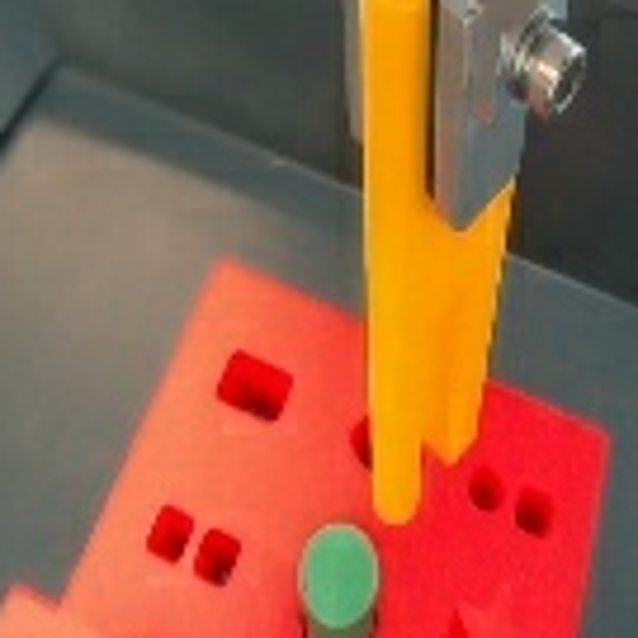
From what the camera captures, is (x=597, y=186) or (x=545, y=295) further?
(x=545, y=295)

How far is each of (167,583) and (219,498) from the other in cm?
3.8

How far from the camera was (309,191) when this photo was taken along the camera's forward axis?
511 millimetres

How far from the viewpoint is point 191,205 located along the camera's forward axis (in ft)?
1.670

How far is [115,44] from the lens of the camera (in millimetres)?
529

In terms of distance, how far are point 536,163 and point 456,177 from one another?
1.098 feet

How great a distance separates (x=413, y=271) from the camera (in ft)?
0.529

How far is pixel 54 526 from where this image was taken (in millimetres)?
424

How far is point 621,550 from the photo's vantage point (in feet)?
1.332

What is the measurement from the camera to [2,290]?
1.596ft

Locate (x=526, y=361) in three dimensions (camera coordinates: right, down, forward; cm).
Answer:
(13.1, 2.0, 45.5)

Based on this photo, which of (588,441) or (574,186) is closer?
(588,441)

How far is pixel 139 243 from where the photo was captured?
1.632 ft

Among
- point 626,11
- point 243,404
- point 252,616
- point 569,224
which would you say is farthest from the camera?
point 569,224

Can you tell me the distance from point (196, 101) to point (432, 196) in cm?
40.7

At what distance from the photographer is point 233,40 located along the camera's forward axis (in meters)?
0.484

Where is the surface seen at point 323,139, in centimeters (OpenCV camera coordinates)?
(0.4, -9.2, 50.0)

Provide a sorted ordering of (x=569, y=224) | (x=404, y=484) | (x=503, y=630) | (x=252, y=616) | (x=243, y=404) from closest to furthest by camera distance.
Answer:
(x=404, y=484), (x=503, y=630), (x=252, y=616), (x=243, y=404), (x=569, y=224)

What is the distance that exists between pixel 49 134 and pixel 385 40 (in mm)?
466

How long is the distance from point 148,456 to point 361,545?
129 mm

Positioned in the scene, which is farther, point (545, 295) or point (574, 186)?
point (545, 295)

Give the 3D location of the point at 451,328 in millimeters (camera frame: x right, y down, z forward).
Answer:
(34, 2, 188)

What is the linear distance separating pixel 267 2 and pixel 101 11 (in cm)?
12.9
